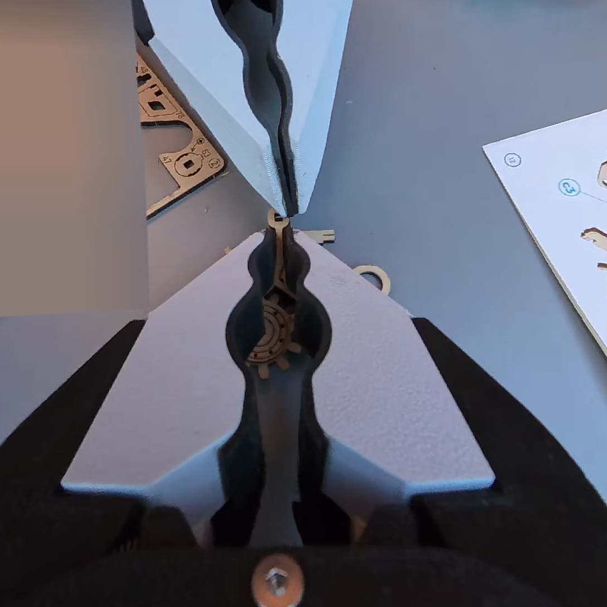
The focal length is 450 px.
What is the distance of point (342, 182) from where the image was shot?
0.18m

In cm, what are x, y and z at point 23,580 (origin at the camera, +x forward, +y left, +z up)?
(5.5, 3.4, -3.3)

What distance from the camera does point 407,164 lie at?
0.18 m

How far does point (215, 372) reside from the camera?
0.08m

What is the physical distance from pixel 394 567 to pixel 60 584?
0.04 metres

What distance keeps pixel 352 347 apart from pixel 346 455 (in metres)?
0.02

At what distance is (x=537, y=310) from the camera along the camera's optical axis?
164 mm

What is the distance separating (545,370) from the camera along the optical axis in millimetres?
158

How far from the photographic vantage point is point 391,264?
0.17 m

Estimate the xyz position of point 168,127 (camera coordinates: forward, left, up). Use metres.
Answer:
(0.185, 0.059, 0.077)

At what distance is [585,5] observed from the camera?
20.2cm

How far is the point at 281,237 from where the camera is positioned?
5.95 inches

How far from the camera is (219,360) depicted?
0.09 metres

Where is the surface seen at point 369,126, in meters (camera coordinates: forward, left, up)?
(0.185, -0.027, 0.076)
